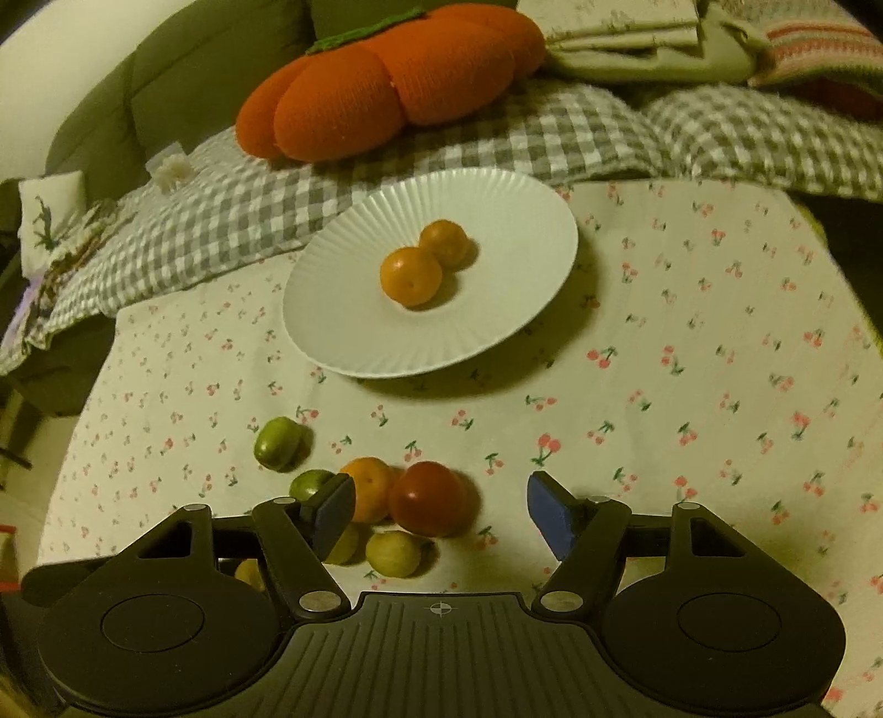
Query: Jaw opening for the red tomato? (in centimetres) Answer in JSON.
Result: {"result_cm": 3.8}
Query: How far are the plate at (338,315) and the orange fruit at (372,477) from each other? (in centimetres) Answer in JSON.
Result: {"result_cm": 13.0}
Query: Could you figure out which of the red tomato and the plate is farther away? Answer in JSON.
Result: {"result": "plate"}
